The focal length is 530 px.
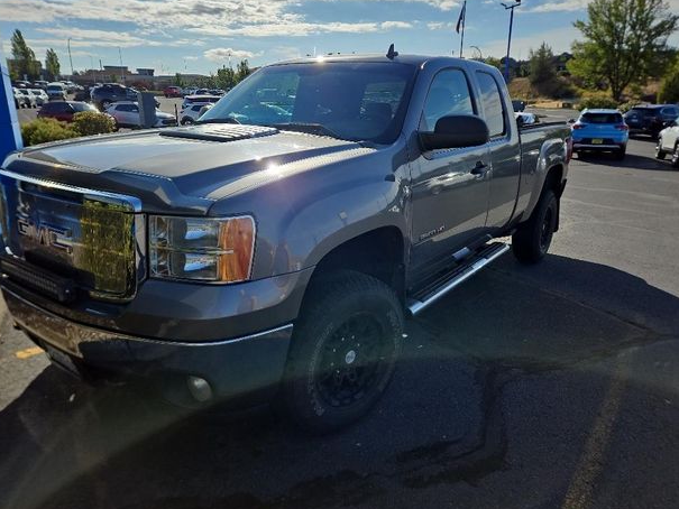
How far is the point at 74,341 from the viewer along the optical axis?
2.26 m

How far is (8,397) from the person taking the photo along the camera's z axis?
10.3 ft

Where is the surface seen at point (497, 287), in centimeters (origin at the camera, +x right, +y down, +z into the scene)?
(157, 33, 521)

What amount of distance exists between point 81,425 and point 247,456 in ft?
3.21

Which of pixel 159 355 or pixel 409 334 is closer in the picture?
pixel 159 355

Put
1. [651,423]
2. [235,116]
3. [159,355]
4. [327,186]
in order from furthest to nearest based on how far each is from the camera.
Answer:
[235,116], [651,423], [327,186], [159,355]

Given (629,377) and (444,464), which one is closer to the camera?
(444,464)

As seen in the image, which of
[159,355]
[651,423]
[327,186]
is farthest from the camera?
[651,423]

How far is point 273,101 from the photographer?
147 inches

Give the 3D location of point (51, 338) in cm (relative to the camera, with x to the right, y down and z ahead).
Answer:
(-132, 38, 241)

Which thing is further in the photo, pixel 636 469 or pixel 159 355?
pixel 636 469

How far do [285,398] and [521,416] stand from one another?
147cm

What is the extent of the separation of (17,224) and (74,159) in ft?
1.69

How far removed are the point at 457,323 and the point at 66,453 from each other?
293 cm

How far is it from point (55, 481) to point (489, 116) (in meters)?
3.86

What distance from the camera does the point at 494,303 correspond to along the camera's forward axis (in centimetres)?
479

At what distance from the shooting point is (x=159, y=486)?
246 cm

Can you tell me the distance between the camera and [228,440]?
9.19ft

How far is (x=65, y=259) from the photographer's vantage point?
238cm

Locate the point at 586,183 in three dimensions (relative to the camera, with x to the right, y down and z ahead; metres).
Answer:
(5.78, -1.67, 12.27)

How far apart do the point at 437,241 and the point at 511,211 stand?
5.11 ft

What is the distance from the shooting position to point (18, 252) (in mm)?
2683

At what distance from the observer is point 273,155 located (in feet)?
8.33
